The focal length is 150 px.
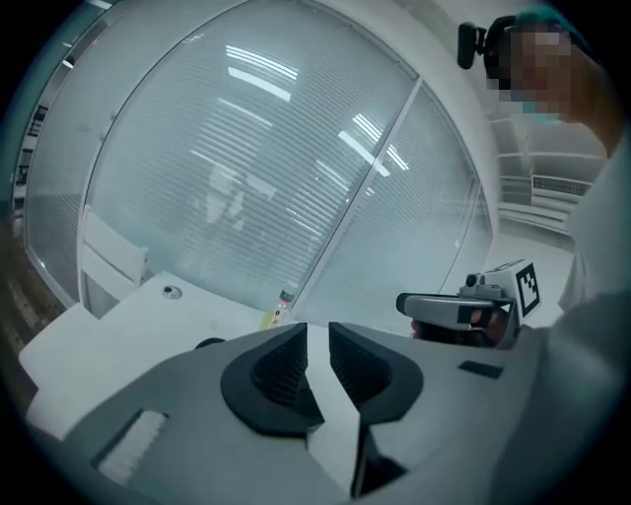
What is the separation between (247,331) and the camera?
407 mm

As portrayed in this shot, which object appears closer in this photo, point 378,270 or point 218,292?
point 218,292

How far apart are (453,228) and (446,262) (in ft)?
0.894

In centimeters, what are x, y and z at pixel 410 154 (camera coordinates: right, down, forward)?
(48.5, -50.6, 61.1)

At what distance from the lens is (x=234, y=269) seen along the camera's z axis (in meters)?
0.506

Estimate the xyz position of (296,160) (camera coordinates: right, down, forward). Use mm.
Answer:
(-72, -328, 478)

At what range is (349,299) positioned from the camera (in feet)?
2.296

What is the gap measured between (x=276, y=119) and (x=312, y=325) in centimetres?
84.4

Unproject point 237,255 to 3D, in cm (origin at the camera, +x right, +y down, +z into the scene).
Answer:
(-28.7, 1.4, 49.9)

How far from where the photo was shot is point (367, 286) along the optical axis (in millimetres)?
717

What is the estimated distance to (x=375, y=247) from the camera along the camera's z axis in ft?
2.205

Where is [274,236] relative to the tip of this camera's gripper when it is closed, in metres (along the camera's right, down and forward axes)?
(-0.161, -0.112, 0.417)

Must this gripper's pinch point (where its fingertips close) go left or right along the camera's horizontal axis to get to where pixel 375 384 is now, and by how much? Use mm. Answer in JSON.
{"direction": "right", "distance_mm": 19}

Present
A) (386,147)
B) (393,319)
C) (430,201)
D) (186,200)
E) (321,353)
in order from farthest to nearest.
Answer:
(393,319)
(430,201)
(386,147)
(321,353)
(186,200)

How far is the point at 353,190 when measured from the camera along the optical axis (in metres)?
0.575

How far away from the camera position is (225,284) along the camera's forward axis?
1.660ft

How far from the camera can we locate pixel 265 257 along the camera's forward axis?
53.5 centimetres

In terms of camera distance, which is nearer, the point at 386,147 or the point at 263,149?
the point at 263,149

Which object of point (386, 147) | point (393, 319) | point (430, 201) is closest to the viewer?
point (386, 147)

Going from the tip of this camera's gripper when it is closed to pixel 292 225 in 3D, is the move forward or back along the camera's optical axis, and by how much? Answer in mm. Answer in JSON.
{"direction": "forward", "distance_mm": 429}

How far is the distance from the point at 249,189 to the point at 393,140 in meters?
0.679

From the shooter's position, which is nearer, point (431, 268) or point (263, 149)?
point (263, 149)

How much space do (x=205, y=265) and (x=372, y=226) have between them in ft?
2.278

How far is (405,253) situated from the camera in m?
0.754

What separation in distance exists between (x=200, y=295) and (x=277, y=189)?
1.487 ft

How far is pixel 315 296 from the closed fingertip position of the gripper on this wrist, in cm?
54.0

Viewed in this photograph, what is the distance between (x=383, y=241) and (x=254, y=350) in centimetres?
71.3
